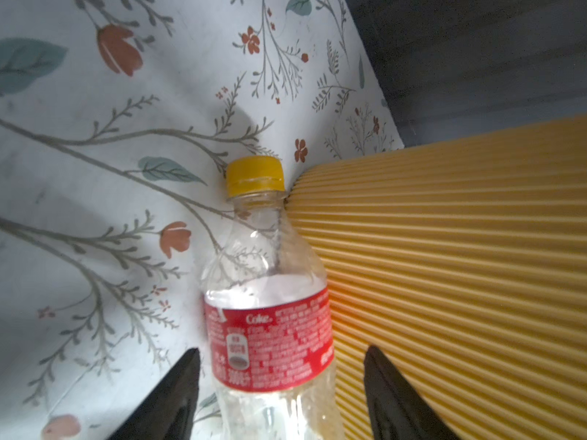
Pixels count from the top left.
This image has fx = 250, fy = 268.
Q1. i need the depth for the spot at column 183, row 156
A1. Somewhere near 0.115 m.

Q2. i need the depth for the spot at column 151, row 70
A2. Somewhere near 0.102 m.

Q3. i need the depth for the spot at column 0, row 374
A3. Somewhere near 0.073 m.

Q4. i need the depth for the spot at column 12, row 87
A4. Somewhere near 0.072 m.

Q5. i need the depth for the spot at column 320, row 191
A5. Somewhere near 0.161 m.

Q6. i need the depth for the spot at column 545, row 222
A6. Somewhere near 0.087 m.

